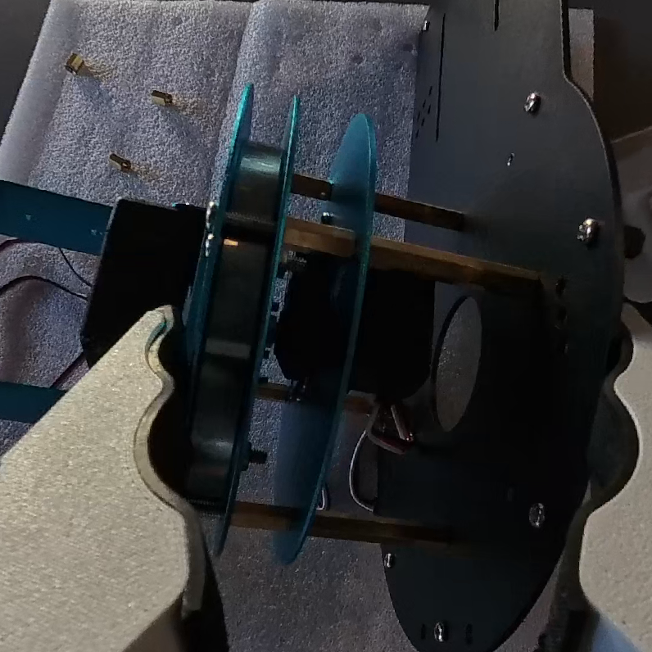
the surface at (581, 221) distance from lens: 127 millimetres
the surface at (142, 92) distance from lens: 348 millimetres
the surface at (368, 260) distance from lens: 127 millimetres
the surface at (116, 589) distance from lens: 74 millimetres
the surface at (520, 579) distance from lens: 123 millimetres
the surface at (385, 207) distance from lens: 181 millimetres
